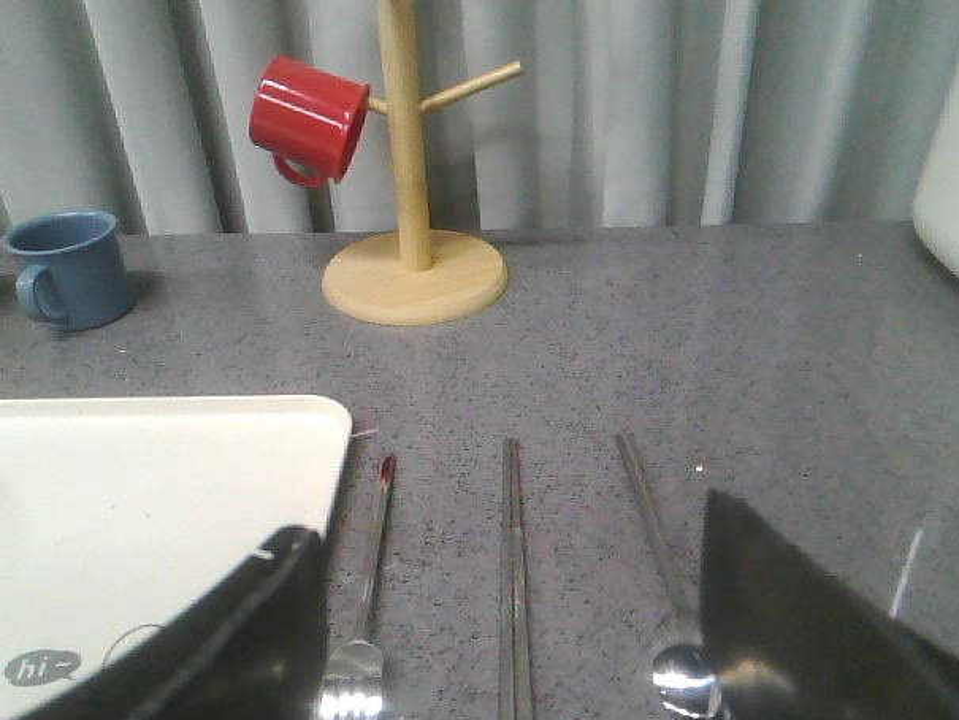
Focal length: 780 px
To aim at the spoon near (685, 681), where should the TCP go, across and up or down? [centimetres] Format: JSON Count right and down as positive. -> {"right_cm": 7.3, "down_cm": 17.2}
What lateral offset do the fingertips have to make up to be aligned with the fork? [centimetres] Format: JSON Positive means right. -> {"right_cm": -6.7}
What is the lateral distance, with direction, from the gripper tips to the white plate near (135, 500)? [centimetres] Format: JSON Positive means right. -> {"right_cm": -20.4}
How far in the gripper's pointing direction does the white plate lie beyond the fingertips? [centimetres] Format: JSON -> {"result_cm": 27.4}
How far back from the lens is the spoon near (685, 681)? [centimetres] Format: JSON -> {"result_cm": 33.2}
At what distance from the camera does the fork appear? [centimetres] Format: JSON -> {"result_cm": 33.1}
